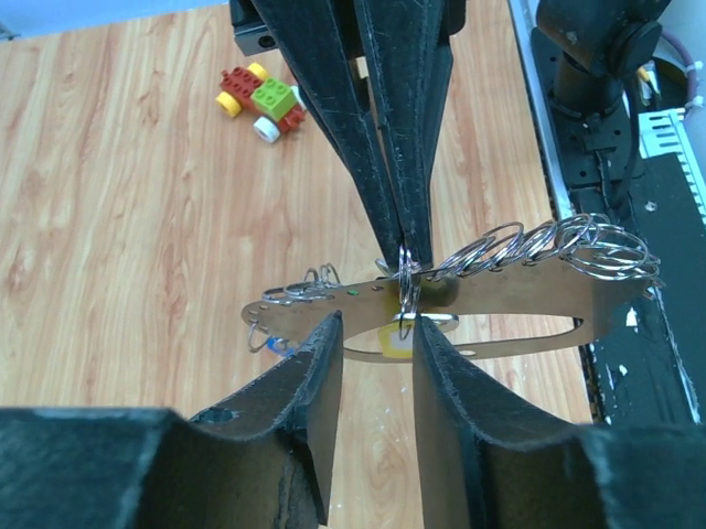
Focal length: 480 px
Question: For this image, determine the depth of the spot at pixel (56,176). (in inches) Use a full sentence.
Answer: The range from the camera to the spot at pixel (56,176) is 22.5 inches.

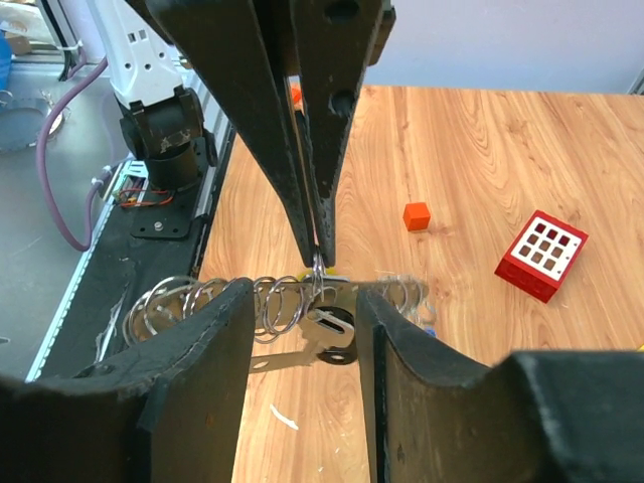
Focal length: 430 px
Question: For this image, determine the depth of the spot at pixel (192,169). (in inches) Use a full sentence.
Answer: The range from the camera to the spot at pixel (192,169) is 21.7 inches.

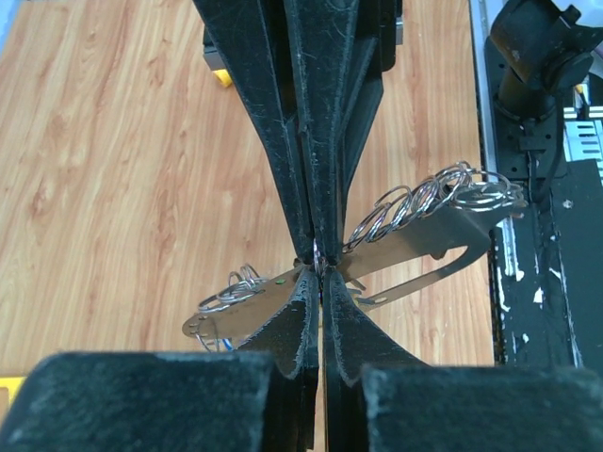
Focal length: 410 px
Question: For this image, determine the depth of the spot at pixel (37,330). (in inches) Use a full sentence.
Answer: The range from the camera to the spot at pixel (37,330) is 19.1 inches.

